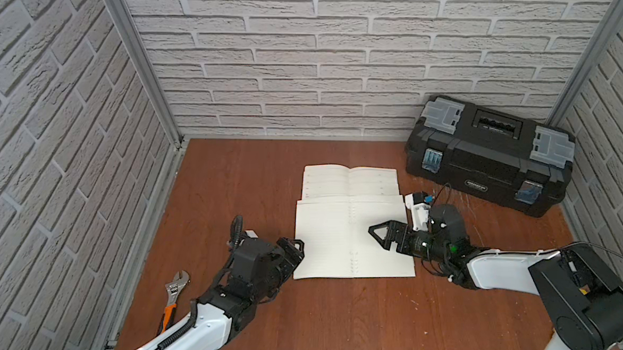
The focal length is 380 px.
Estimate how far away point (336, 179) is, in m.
1.120
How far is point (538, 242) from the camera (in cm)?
100.1
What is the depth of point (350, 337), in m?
0.848
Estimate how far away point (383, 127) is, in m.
1.237
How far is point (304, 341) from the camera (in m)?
0.852
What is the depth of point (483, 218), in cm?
105.6
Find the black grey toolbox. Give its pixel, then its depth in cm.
(515, 163), 95.7 cm
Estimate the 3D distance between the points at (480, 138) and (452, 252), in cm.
37.8
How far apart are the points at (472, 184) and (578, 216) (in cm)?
33.9
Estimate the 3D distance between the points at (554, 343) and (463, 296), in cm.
35.7
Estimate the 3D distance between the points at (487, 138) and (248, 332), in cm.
75.0
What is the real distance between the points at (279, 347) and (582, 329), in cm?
59.3
